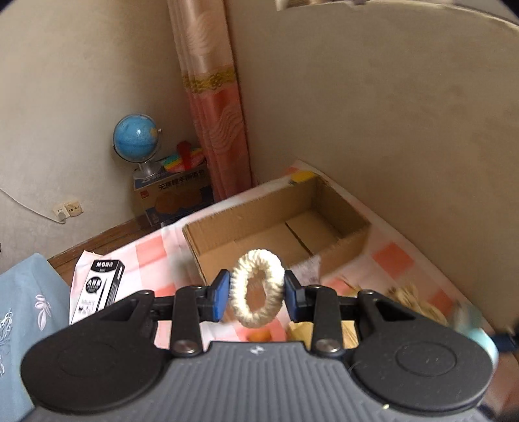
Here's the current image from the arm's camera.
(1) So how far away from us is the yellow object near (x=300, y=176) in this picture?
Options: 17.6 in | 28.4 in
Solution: 17.6 in
